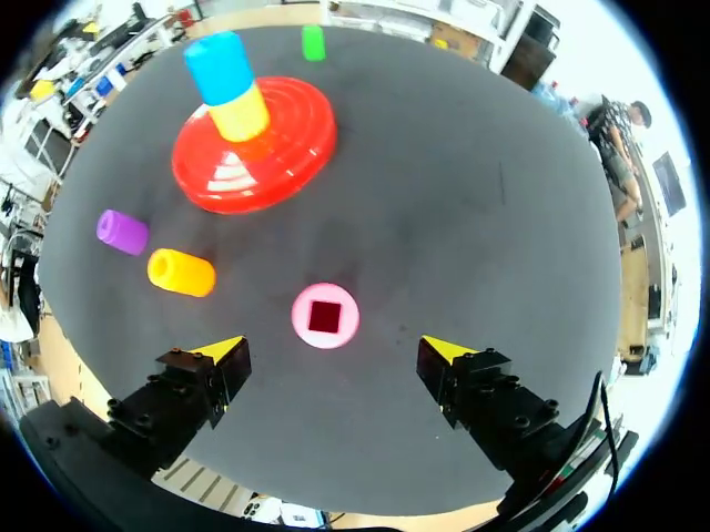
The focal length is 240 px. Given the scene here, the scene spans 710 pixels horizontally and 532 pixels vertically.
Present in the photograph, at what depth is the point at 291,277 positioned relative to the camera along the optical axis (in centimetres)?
17.8

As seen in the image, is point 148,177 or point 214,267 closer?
point 214,267

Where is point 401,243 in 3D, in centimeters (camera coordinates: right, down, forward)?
(4.8, -1.3, 18.5)

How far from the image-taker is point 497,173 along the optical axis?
0.203 m

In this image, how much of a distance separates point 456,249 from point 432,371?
0.123 meters

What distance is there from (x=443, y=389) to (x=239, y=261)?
170 millimetres

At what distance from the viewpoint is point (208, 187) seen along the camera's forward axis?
6.72 inches

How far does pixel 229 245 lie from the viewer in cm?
18.3

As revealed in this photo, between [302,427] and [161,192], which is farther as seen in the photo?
[161,192]

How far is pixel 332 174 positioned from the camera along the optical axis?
7.78 inches

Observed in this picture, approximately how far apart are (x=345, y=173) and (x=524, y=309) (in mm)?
215

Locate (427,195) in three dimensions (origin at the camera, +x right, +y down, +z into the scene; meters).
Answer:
(0.077, -0.057, 0.195)

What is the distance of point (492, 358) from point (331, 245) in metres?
0.140

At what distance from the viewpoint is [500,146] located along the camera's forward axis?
8.37 inches

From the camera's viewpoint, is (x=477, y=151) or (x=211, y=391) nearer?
(x=211, y=391)

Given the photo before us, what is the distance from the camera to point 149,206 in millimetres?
191

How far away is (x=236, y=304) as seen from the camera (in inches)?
6.82

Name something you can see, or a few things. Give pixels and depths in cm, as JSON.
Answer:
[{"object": "pink cylinder", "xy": [325, 316], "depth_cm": 11.9}]
